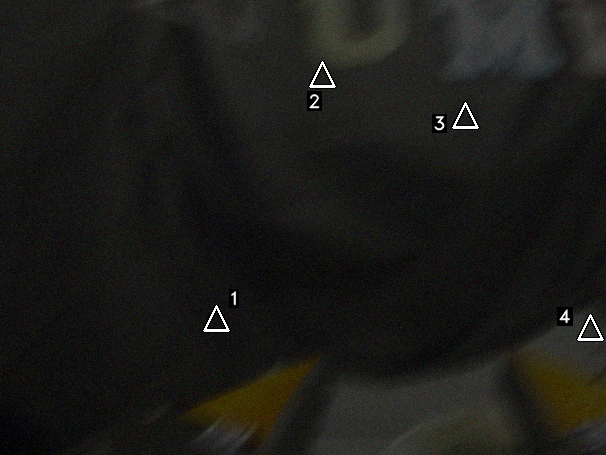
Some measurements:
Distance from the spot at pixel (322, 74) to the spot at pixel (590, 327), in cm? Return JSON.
{"estimate_cm": 143.2}
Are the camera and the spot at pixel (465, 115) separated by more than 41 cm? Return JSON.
{"estimate": true}
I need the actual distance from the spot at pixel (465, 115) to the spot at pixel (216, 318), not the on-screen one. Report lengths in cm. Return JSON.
{"estimate_cm": 115.2}
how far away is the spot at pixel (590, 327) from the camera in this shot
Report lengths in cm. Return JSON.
{"estimate_cm": 87.1}
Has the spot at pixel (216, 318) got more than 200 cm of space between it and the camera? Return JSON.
{"estimate": false}
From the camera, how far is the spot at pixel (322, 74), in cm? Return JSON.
{"estimate_cm": 90.2}
